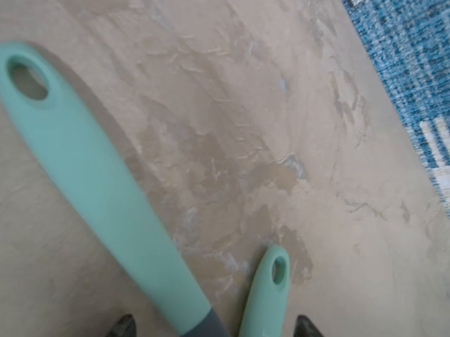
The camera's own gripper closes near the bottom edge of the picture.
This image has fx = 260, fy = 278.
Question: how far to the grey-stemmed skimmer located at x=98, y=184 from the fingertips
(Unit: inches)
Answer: About 2.6 in.

